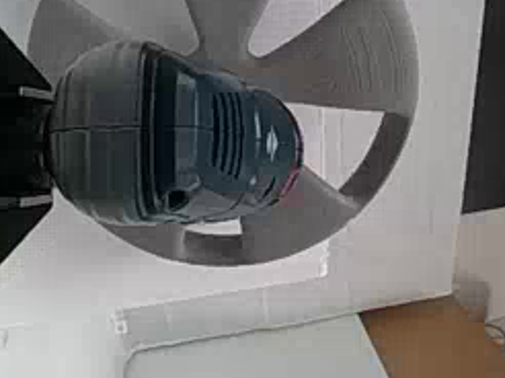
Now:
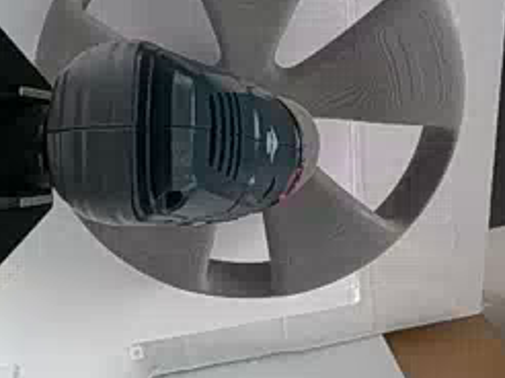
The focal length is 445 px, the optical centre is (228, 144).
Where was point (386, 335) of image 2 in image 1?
[361, 314]
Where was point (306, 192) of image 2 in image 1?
hidden
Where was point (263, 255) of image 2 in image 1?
[236, 229]
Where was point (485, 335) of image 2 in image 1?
[454, 315]
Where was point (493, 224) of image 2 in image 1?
[468, 210]
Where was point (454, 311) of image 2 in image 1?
[426, 292]
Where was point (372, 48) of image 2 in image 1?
[335, 40]
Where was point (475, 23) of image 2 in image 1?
[453, 16]
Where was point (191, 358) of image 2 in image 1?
[174, 334]
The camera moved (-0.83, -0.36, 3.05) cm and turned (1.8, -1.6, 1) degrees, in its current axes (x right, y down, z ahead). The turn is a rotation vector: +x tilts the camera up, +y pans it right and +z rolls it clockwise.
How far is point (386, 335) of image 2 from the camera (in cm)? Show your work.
Match in image 1: (361, 314)
Lens distortion: small
With the camera's turn undone = (361, 314) rotated by (-1.8, 1.6, -1) degrees = (380, 329)
Shift in x = 380 - 386 = -6 px, too small to triangulate
Depth by eye ≈ 123.8 cm
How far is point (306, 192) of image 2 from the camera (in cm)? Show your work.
Match in image 1: hidden, so can't triangulate
Depth by eye ≈ 30.3 cm
